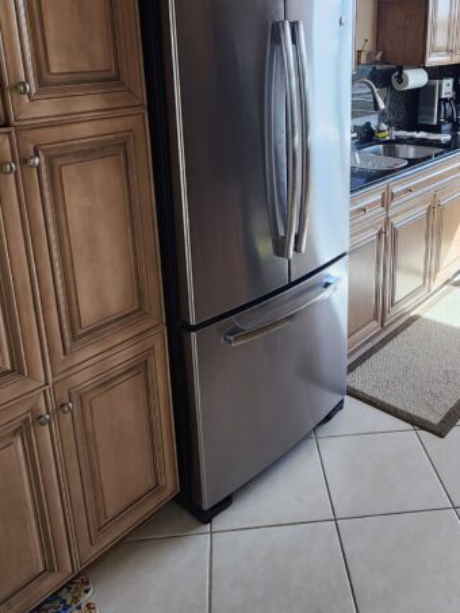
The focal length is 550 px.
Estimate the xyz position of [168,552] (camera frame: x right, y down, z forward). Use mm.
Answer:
(-181, 771, 2020)

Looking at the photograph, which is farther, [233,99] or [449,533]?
[449,533]

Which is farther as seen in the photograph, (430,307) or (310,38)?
(430,307)

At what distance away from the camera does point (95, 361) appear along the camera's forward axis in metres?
1.67

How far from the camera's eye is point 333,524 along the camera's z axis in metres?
2.05

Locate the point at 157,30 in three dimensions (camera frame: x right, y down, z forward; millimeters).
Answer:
(-196, -767, 1440)

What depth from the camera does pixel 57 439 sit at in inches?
65.6

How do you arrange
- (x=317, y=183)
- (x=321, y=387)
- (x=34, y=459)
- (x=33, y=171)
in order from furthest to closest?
(x=321, y=387) > (x=317, y=183) > (x=34, y=459) > (x=33, y=171)

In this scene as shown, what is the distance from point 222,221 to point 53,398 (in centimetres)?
67

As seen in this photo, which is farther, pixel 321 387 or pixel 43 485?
pixel 321 387

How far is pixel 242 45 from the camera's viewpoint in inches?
60.0

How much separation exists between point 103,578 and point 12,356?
866 millimetres

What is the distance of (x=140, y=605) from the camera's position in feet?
6.14

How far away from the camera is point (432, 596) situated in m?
1.78

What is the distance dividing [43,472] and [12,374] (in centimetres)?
32

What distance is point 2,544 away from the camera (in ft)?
5.47

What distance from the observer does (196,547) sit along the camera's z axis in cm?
202

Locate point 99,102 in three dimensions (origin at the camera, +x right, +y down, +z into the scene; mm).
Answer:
(-338, -550, 1428)

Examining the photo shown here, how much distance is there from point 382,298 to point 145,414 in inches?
60.8

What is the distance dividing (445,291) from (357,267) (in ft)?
3.88

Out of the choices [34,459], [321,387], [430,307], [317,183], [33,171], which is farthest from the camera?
[430,307]

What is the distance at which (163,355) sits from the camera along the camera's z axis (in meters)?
1.84

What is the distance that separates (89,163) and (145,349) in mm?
605
